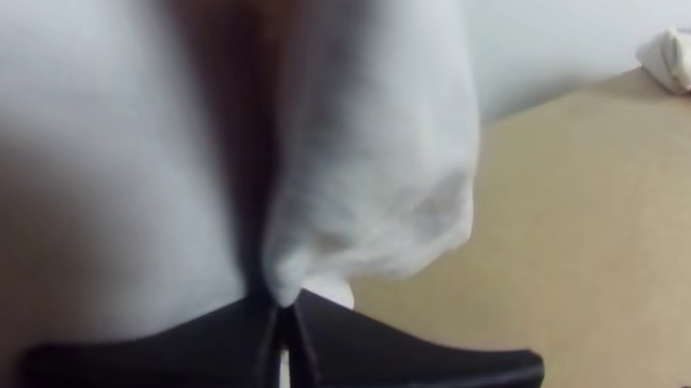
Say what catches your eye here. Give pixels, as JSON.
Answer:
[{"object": "t-shirt", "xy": [395, 147]}]

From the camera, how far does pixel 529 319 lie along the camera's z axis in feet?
0.556

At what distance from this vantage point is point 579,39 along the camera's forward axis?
44.7cm

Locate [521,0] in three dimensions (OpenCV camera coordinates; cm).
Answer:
(24.8, -25.5, 41.5)

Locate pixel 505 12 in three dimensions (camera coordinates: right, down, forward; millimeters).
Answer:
(221, -236, 421)

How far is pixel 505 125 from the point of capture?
34.9cm

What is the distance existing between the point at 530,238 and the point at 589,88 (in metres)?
0.258

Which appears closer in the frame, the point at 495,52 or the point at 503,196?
the point at 503,196

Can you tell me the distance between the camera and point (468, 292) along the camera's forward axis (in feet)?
0.661

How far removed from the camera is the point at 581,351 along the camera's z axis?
14.0cm

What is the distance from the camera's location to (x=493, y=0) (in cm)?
41.2

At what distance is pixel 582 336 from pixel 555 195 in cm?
11.9

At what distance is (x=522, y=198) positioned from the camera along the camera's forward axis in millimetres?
251

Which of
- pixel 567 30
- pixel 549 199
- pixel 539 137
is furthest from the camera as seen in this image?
pixel 567 30

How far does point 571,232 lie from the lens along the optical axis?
0.671 ft

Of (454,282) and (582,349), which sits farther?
(454,282)

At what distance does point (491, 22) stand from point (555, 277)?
1.207 feet

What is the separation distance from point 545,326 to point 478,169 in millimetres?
168
